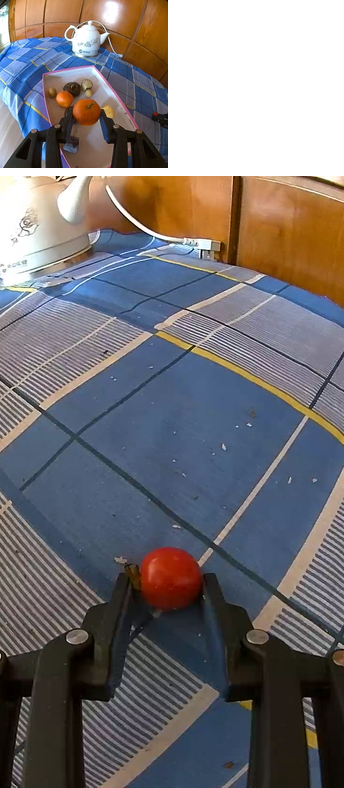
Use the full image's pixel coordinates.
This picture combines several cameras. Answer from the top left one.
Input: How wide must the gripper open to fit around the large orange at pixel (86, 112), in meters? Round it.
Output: 0.04m
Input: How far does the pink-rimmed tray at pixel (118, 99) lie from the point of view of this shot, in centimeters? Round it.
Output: 22cm
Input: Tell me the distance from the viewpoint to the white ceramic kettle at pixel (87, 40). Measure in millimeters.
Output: 321mm
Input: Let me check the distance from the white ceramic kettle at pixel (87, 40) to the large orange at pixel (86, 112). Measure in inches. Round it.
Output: 14in
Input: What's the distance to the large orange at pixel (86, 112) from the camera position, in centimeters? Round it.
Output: 10cm
